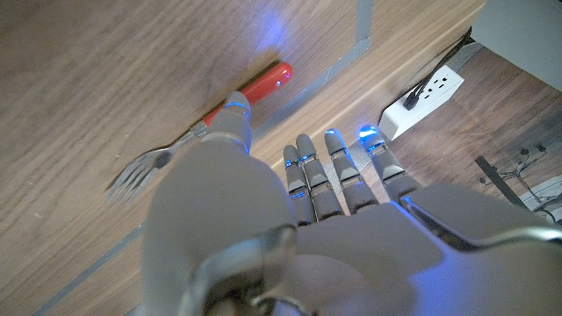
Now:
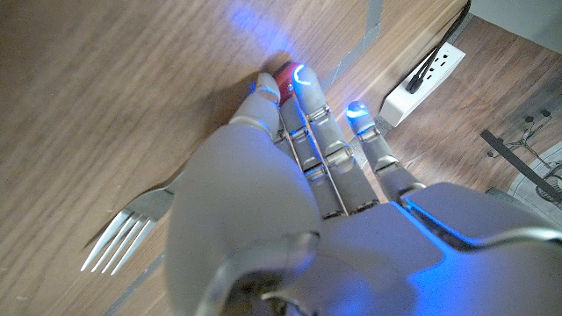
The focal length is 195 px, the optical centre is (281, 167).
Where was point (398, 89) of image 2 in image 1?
[396, 103]
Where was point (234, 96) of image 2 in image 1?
[230, 77]
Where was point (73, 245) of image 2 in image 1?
[84, 179]
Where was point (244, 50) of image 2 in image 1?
[239, 40]
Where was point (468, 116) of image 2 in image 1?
[465, 141]
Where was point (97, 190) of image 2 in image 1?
[110, 134]
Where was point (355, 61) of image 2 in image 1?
[346, 67]
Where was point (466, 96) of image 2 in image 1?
[466, 121]
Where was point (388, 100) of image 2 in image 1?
[386, 113]
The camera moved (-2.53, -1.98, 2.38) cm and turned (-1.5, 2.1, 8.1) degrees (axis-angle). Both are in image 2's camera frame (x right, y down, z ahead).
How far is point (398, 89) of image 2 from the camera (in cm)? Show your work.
Same point in image 1: (396, 103)
Lens distortion: small, but non-square pixels can throw off triangulation
Estimated depth ≈ 36.6 cm
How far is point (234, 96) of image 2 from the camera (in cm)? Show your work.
Same point in image 1: (230, 77)
Lens distortion: small, but non-square pixels can throw off triangulation
Estimated depth ≈ 13.0 cm
